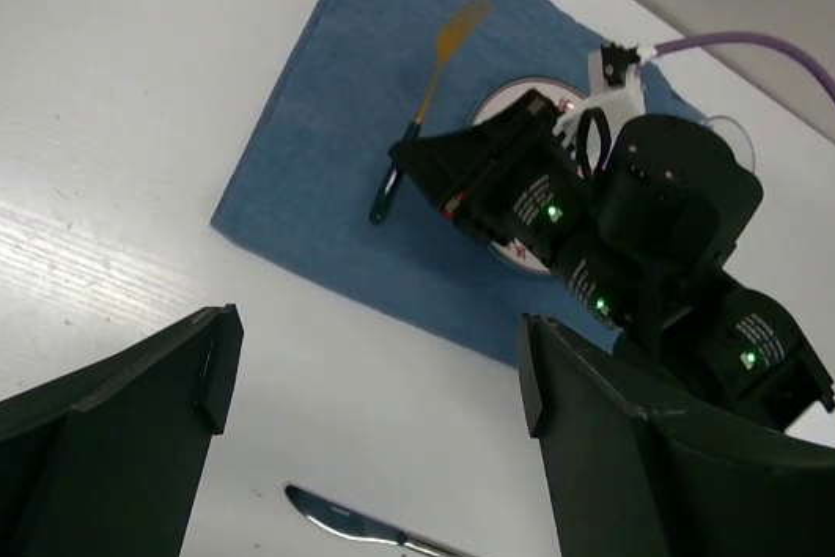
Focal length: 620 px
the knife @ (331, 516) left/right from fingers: 2 inches to the left
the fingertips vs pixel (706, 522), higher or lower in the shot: higher
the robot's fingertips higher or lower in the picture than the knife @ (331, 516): higher
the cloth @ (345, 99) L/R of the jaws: left
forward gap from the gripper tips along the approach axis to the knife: 3 inches
